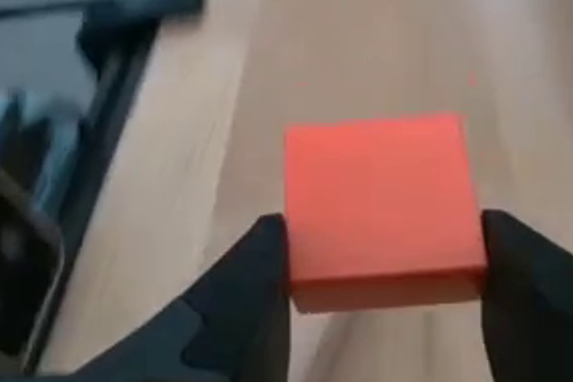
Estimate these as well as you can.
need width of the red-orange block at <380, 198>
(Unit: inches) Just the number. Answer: 1.1
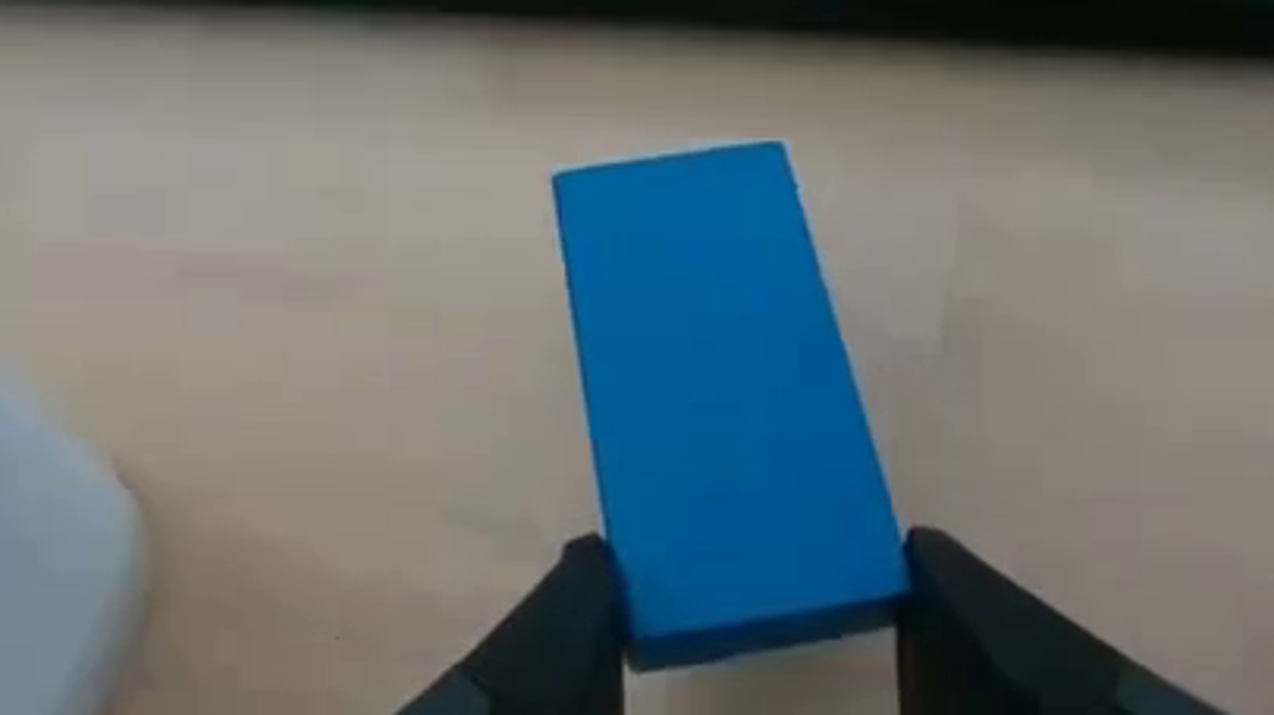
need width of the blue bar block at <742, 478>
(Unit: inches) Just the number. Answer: 1.1
